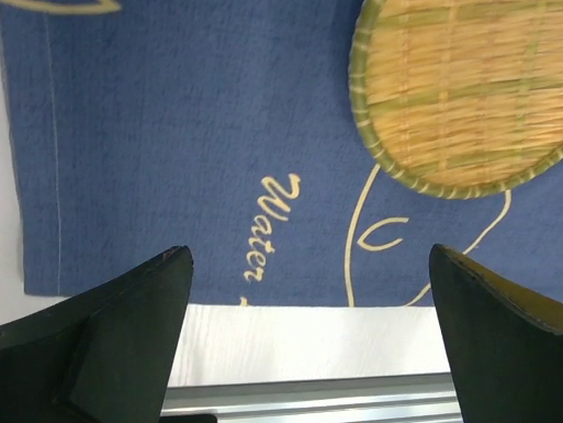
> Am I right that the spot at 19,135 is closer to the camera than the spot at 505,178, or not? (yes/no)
yes
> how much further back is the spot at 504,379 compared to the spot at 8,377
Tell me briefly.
By about 26 millimetres.
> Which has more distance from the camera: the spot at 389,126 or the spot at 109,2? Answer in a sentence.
The more distant is the spot at 389,126.
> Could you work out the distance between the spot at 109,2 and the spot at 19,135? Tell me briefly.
Around 85 millimetres.
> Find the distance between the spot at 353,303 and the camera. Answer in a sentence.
It's roughly 338 millimetres from the lens.
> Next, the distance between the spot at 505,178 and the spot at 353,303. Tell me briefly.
approx 146 millimetres
